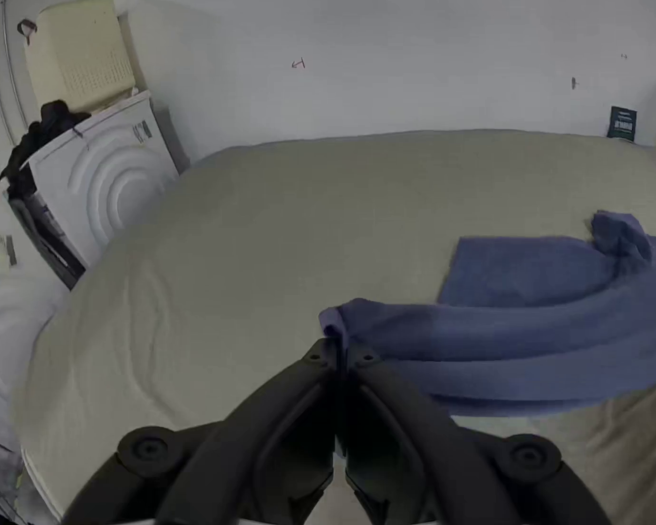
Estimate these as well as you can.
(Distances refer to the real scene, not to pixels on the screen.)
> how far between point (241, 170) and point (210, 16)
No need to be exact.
24 in
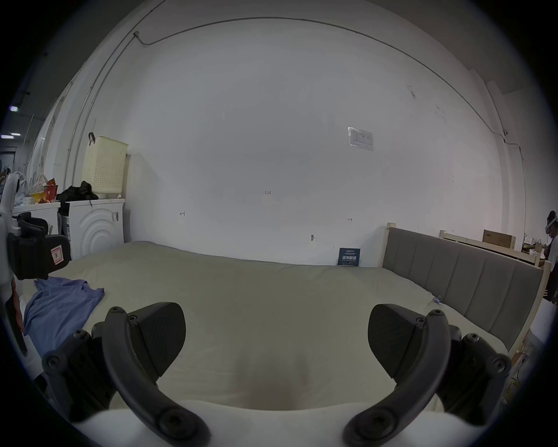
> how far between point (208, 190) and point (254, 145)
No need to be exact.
18 in
